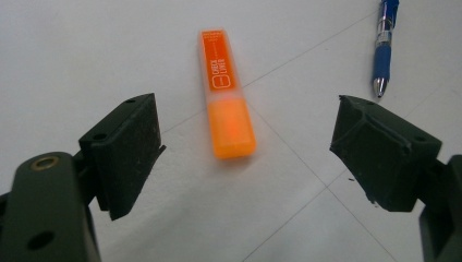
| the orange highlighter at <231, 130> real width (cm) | 2.3 |
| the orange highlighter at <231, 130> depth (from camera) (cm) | 14.4 |
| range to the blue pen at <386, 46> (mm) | 198 |
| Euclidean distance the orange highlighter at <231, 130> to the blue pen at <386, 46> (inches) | 6.3 |
